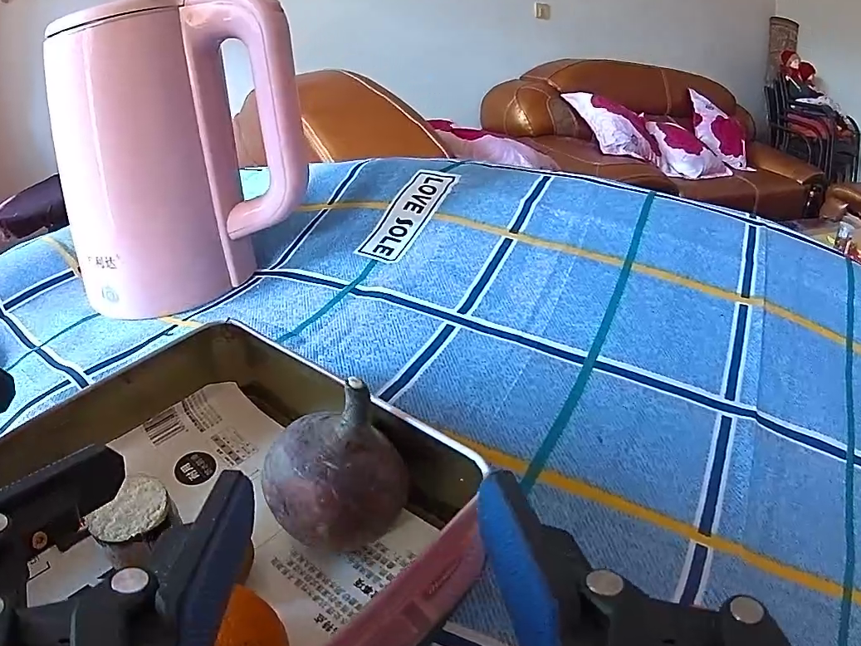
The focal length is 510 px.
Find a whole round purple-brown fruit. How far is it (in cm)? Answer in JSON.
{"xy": [331, 480], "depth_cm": 15.1}
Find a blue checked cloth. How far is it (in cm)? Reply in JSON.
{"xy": [788, 431], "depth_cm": 18.0}
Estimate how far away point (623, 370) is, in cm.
23.1
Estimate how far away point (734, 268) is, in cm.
24.6
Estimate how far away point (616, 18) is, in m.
2.183
